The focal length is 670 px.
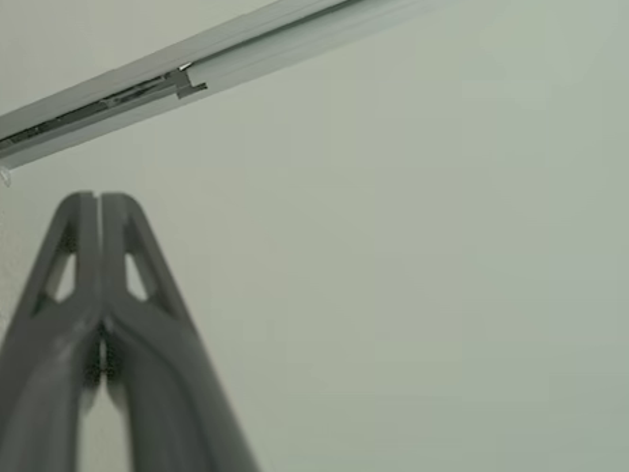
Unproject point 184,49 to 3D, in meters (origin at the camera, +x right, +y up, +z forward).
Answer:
(-0.141, 0.208, 0.728)

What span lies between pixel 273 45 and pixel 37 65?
26.8 centimetres

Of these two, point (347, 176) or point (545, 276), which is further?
point (545, 276)

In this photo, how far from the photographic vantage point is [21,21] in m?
0.65

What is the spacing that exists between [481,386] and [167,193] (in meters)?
0.61

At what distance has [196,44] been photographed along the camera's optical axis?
0.73 metres

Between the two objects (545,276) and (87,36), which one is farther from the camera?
(545,276)

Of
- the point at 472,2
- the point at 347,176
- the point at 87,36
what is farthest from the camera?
the point at 347,176

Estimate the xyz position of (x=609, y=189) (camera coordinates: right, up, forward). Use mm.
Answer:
(361, 63, 979)

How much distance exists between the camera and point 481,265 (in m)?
1.01

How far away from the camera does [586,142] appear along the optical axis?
0.93 metres

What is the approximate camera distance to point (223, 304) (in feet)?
3.11

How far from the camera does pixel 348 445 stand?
1.19 metres

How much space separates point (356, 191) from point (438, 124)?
124 mm

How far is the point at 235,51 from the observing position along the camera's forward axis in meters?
0.75

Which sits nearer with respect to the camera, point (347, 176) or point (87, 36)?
point (87, 36)

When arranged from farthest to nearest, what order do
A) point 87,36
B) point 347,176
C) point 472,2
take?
1. point 347,176
2. point 472,2
3. point 87,36

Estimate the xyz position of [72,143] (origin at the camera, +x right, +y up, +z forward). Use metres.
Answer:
(-0.281, 0.107, 0.750)

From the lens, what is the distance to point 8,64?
26.60 inches

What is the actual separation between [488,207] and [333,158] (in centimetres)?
22.5

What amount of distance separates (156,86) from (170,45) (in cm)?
5.5

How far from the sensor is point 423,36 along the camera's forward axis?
788 mm

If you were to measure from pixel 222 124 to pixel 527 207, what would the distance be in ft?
1.38
